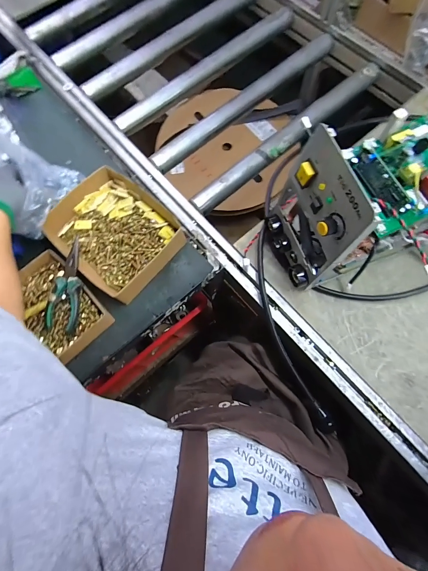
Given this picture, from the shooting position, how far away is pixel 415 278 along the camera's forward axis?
19.58 inches

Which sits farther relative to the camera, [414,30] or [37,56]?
[37,56]

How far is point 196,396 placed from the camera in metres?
0.534

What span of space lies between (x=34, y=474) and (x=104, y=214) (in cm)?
44.3

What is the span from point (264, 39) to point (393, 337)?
863 millimetres

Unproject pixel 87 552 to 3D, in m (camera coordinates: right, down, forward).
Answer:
(-0.071, 0.150, 0.153)

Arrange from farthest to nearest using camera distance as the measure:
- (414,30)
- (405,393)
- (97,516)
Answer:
(414,30), (405,393), (97,516)

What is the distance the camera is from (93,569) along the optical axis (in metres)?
0.150

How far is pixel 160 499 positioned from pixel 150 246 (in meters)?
0.385

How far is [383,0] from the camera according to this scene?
0.626 m

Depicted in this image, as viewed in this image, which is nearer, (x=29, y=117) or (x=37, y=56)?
(x=29, y=117)

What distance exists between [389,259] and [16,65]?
0.953 metres

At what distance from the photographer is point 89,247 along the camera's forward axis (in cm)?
50.8

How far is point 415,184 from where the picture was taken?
12.76 inches

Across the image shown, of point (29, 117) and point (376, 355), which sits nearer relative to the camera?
point (376, 355)

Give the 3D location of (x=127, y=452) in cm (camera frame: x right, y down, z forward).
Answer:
(-7.2, 13.9, 22.8)

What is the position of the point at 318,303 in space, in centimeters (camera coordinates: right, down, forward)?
(19.1, 3.2, 49.7)

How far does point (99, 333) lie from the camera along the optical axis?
46.9cm

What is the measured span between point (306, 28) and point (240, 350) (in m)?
0.894

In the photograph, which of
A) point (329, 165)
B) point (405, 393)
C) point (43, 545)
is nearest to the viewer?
point (43, 545)

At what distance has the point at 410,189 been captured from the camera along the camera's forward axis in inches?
13.32

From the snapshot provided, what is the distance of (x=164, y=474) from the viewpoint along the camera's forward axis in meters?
0.224

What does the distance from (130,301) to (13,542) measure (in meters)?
0.360
